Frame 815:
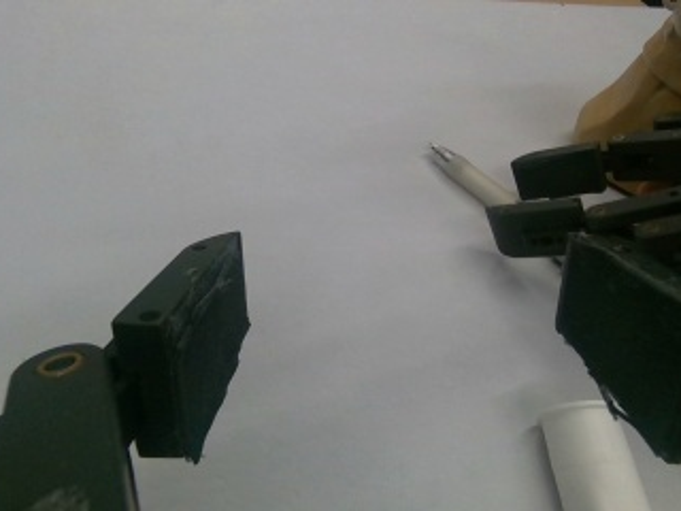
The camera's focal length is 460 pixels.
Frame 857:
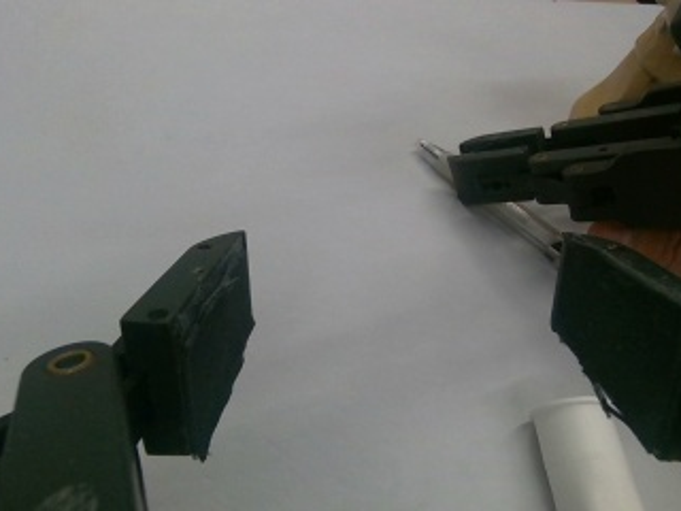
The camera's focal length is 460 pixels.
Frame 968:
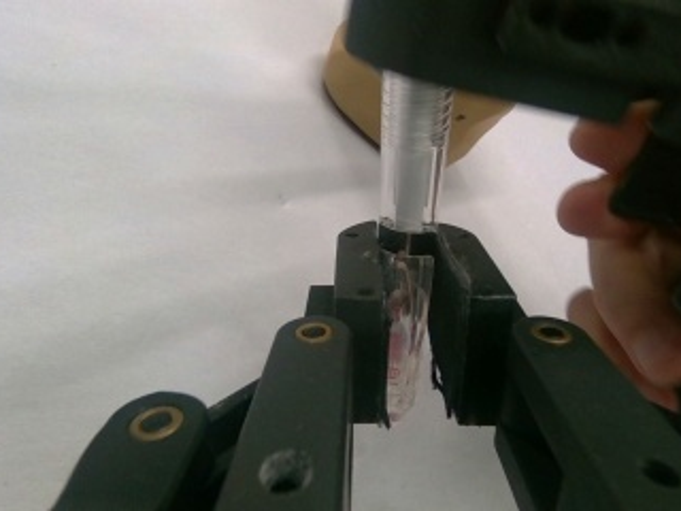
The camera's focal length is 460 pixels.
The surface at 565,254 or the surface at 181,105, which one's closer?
The surface at 181,105.
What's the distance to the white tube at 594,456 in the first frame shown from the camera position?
5.4 in.
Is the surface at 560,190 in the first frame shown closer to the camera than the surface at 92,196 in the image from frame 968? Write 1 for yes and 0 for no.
0
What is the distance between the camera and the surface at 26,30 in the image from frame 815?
9.6 in.
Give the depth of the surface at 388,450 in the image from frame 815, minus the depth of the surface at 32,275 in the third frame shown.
1.3 in.
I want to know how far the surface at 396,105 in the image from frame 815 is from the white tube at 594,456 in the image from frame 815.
8.1 in.
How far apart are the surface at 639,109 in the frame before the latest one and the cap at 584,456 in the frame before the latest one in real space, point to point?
5.7 in.
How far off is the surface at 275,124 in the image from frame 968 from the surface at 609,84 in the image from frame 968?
5.8 in.
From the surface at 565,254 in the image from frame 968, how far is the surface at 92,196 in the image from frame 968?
10.2 in.
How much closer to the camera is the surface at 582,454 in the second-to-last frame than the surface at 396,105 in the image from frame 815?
5.3 in.
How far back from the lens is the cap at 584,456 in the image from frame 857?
5.3 in.
